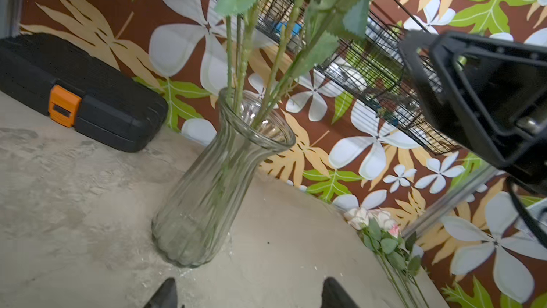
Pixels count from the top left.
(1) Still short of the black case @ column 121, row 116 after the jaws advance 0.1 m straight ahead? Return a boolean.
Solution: True
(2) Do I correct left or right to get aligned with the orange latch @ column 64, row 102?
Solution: Left
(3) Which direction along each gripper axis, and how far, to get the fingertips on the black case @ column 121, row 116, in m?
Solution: Left 0.204 m / down 0.040 m / forward 0.311 m
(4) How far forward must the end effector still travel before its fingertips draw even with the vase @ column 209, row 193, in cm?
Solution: 16.9 cm
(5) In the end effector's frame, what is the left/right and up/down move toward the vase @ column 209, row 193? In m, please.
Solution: Left 0.047 m / down 0.077 m
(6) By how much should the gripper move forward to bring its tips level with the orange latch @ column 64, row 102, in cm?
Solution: 29.9 cm
